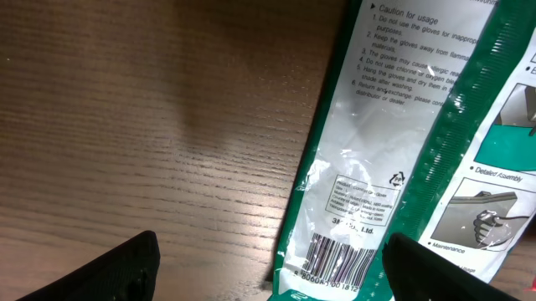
<question>How far past the fingertips, in the pointing direction, is the barcode (cm)? Answer in JSON.</question>
<answer>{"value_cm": 3.8}</answer>
<question>so is the barcode left of the tool tip or what
Answer in JSON.</question>
<answer>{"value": false}</answer>
<question>Where is the barcode vertically relative to where my hand is pointing, in the wrist camera image (cm)? Answer in JSON. Use signs: + is up.</question>
<answer>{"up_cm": -5.1}</answer>
